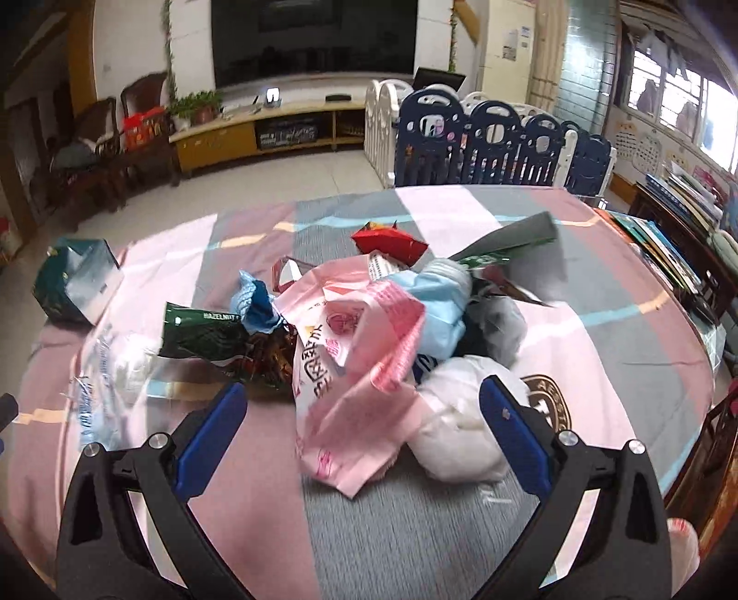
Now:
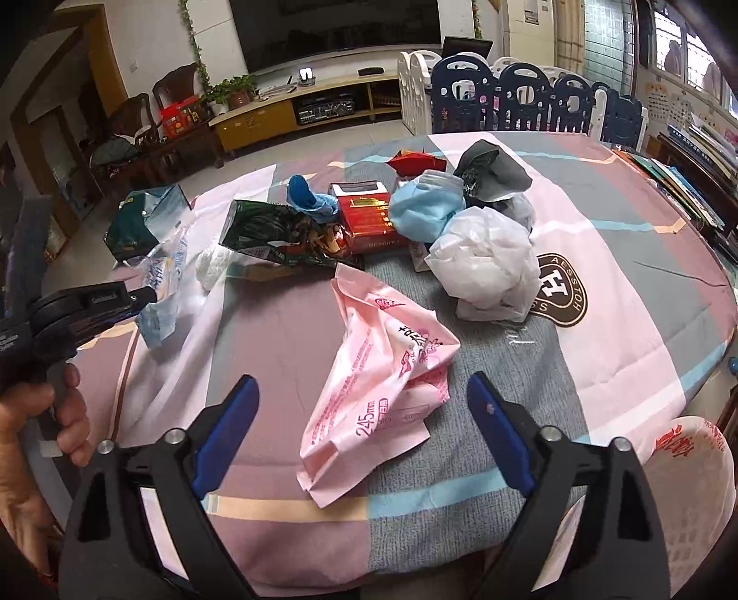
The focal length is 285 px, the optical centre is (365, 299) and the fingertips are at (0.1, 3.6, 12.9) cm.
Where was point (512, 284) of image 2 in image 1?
[499, 457]
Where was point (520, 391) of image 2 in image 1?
[490, 558]
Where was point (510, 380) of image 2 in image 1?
[480, 548]
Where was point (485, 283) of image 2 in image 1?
[468, 462]
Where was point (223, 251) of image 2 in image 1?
[142, 362]
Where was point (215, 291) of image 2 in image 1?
[137, 410]
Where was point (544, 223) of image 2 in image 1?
[531, 329]
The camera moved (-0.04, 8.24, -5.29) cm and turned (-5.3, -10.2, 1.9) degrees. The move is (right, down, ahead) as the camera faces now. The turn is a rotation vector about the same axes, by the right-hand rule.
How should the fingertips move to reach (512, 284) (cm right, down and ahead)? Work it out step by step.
Same point in image 1: (499, 457)
Lens distortion: too large to triangulate
Depth by eye ~ 16.9 cm
Right of the camera ~ 9.6 cm
Down from the camera ~ -1.0 cm
Offset = (right, down, depth) - fingertips = (9.6, -1.0, 16.9) - (0.1, 3.6, 12.9) = (9.5, -4.6, 4.0) cm
Between the fingers? no
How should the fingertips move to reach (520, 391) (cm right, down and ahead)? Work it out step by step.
Same point in image 1: (490, 558)
Lens distortion: too large to triangulate
Depth by eye ~ 16.1 cm
Right of the camera ~ 10.2 cm
Down from the camera ~ 6.1 cm
Offset = (right, down, depth) - fingertips = (10.2, 6.1, 16.1) - (0.1, 3.6, 12.9) = (10.1, 2.5, 3.2) cm
Between the fingers? no
